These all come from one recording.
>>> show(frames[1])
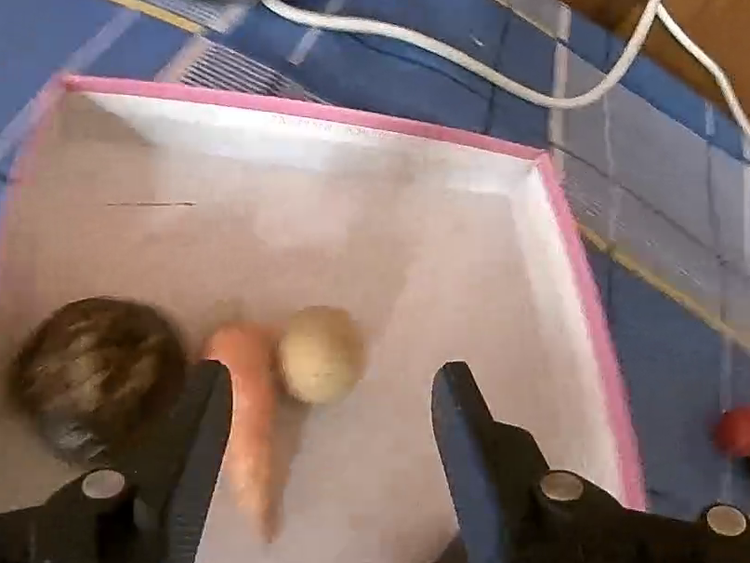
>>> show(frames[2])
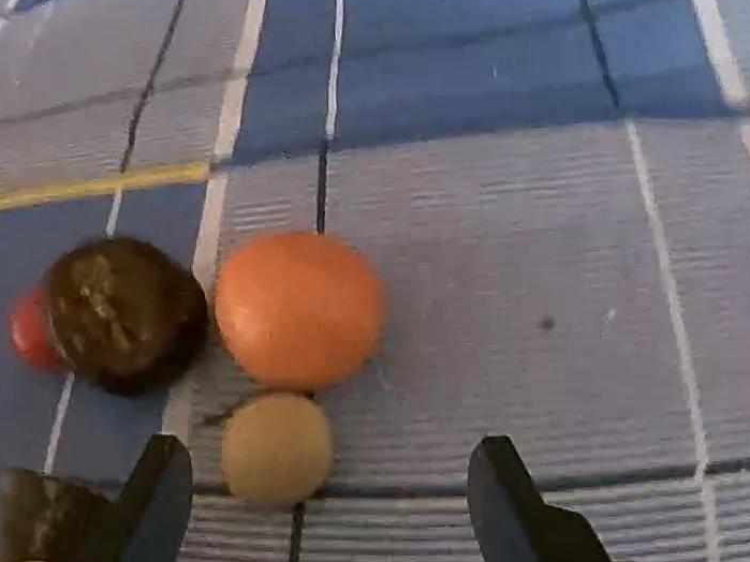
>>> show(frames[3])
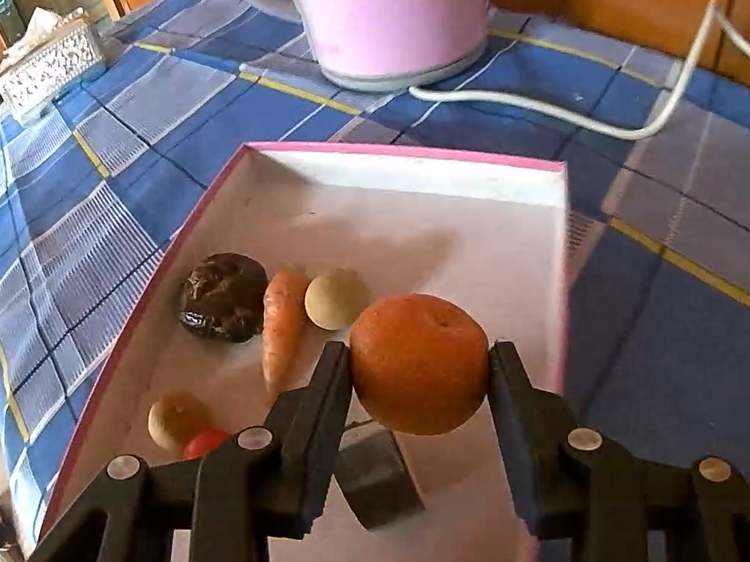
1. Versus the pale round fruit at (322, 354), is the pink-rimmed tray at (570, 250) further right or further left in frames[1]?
right
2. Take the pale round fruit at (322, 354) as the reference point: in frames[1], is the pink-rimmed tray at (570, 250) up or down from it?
up
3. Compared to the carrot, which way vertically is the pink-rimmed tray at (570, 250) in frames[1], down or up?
up
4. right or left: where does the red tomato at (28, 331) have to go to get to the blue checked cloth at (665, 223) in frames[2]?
right
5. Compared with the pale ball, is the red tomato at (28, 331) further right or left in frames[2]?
left
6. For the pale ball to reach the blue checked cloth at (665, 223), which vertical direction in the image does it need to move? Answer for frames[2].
up
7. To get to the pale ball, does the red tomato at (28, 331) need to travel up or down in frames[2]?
down
